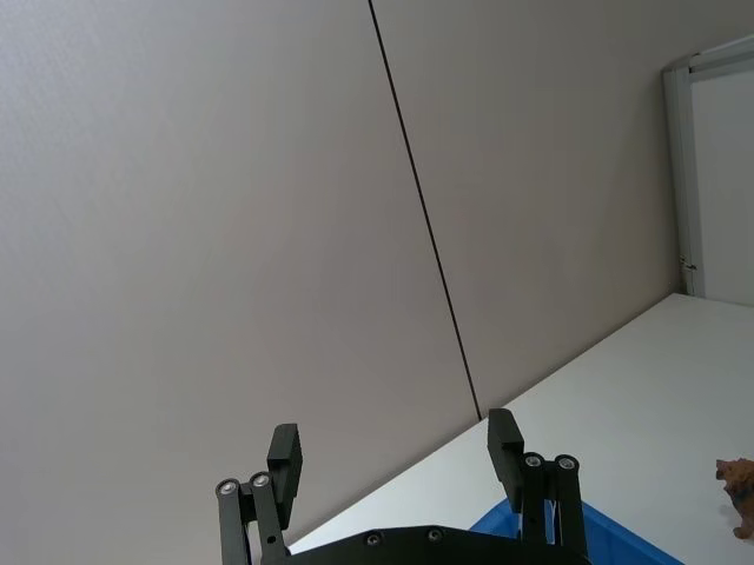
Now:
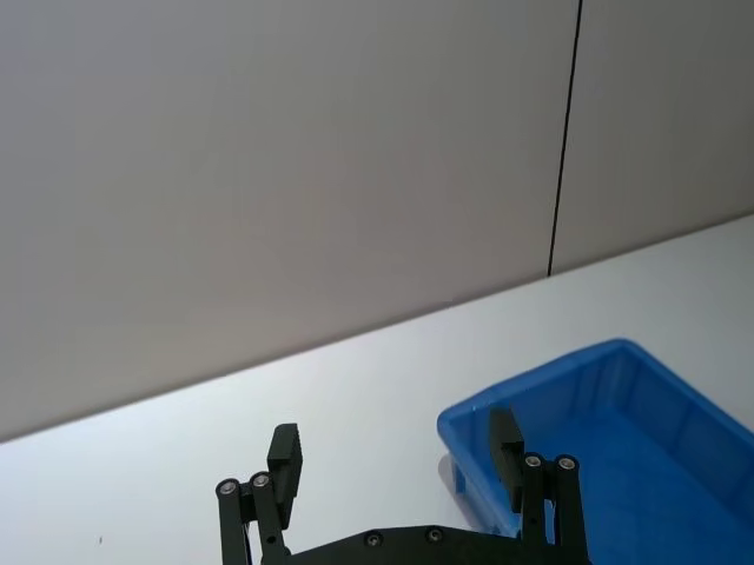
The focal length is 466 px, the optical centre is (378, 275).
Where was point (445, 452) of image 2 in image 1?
out of view
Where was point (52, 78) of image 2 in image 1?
out of view
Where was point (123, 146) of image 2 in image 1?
[55, 419]
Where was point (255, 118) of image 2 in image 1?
[174, 363]
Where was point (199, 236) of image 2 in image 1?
[138, 479]
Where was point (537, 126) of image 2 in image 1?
[423, 302]
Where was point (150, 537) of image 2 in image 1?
out of view
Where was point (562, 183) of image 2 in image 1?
[462, 339]
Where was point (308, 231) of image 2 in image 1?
[241, 445]
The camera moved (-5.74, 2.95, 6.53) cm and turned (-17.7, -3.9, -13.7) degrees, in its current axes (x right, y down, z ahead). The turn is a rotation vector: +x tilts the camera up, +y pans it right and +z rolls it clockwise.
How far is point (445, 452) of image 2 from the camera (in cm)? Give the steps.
In image 1: out of view, so can't triangulate
Depth by eye ≈ 38.0 cm
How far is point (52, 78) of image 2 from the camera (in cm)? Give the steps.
In image 1: out of view, so can't triangulate
Depth by eye ≈ 30.8 cm
